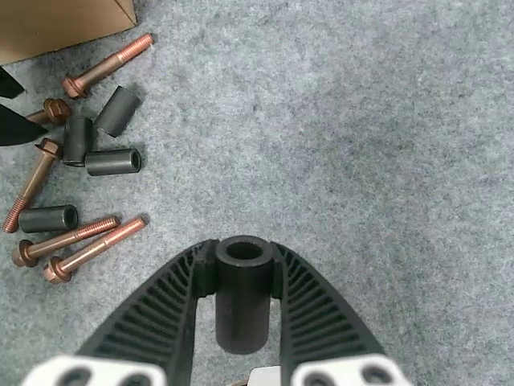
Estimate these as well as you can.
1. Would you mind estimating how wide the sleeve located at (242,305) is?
roughly 1.9 cm
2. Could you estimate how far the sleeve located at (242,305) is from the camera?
roughly 12.4 cm
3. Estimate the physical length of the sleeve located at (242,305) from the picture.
roughly 4.2 cm
